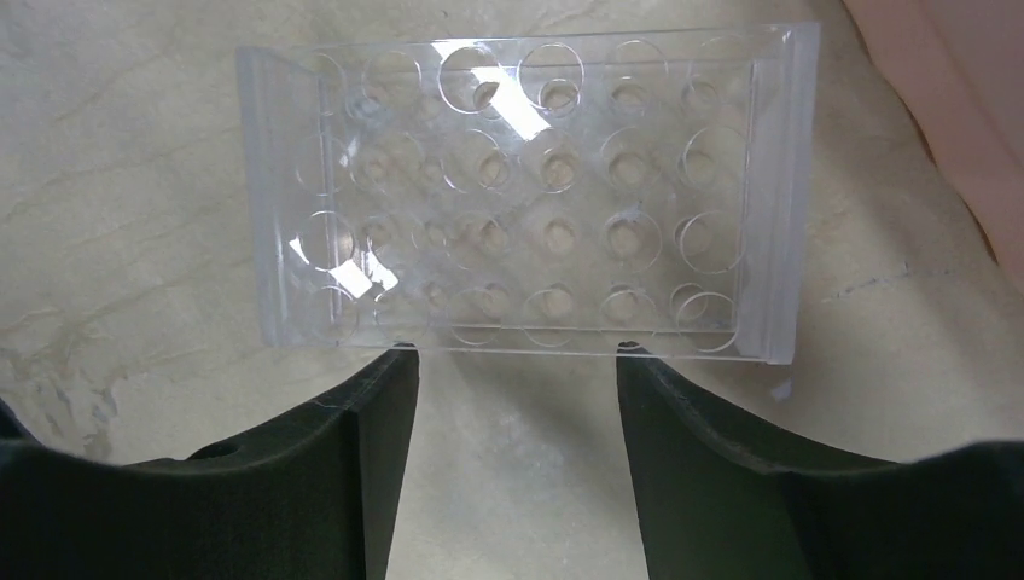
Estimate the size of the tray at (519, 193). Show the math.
Physical size ≈ 16.9 cm
Opposite edges: (253, 217), (805, 193)
Size in pixels = √((805 − 253)² + (217 − 193)²) = 553 px
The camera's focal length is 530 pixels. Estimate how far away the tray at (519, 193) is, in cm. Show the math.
Depth = focal length × physical size / size in pixels = 530 × 16.9 / 553 = 16.2 cm
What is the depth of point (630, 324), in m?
0.161
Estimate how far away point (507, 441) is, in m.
0.173
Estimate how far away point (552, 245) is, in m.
0.159
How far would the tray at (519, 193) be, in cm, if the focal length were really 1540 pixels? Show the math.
Depth = focal length × physical size / size in pixels = 1540 × 16.9 / 553 = 47.1 cm
